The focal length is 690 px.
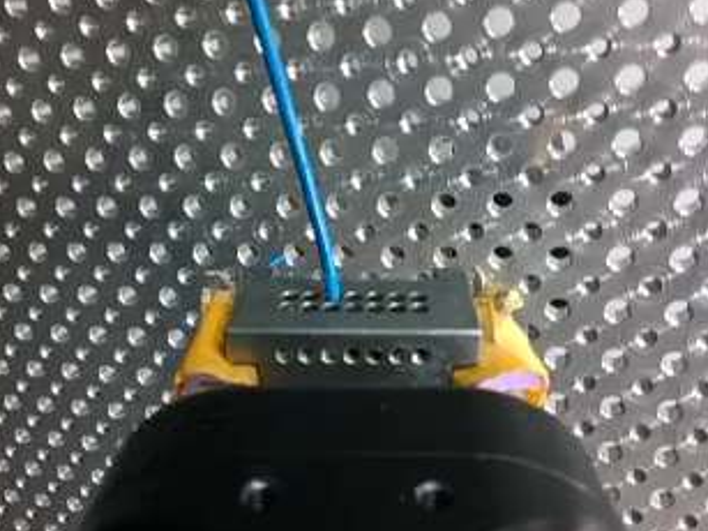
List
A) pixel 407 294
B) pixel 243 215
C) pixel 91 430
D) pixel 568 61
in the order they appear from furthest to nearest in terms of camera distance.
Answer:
pixel 91 430 → pixel 243 215 → pixel 568 61 → pixel 407 294

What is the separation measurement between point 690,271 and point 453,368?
0.155m

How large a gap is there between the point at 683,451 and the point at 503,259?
0.333ft

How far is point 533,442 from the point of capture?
82 mm

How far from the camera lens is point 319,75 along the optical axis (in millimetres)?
249

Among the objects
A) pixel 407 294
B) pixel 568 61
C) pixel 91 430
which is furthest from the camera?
pixel 91 430

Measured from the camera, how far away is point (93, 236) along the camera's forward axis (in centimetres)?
30.1

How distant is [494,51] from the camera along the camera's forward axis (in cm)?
23.1

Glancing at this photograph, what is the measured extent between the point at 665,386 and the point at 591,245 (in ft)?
0.202

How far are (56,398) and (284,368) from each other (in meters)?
0.262

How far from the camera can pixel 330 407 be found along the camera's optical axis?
3.39 inches

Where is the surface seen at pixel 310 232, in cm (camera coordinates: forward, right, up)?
(27.3, -1.7, 1.3)

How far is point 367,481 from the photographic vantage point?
75 millimetres

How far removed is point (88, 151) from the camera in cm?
28.6

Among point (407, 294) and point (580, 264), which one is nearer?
point (407, 294)

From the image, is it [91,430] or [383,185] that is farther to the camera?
[91,430]

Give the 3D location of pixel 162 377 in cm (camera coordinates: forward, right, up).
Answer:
(31.9, -8.8, -5.2)

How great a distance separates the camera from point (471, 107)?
0.239m

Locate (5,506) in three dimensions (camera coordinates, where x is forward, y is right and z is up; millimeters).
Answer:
(385, -194, -134)

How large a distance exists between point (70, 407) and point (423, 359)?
0.274 meters

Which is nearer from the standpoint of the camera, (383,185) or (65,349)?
(383,185)

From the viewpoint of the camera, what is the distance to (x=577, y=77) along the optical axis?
22.6cm

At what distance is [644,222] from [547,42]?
2.70 inches
